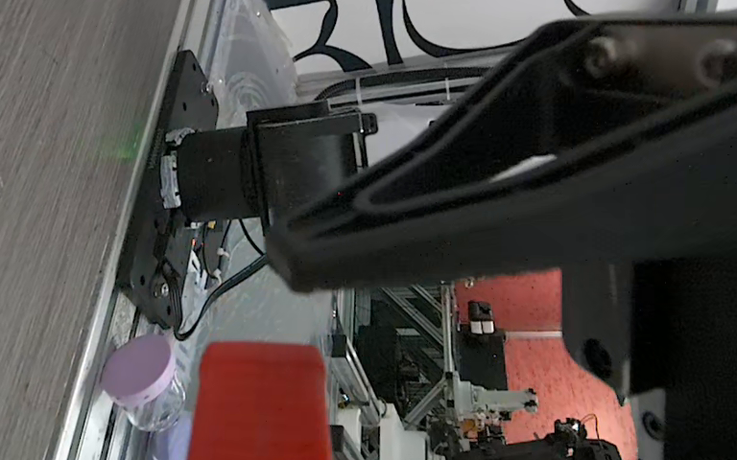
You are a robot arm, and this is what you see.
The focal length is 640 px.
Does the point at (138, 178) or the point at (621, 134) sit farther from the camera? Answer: the point at (138, 178)
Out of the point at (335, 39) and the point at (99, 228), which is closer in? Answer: the point at (99, 228)
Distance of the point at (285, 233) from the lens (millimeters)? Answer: 90 mm
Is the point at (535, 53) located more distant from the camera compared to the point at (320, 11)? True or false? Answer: false
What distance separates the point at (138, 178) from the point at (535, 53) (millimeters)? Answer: 351 mm
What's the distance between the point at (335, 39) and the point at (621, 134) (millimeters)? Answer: 709 mm
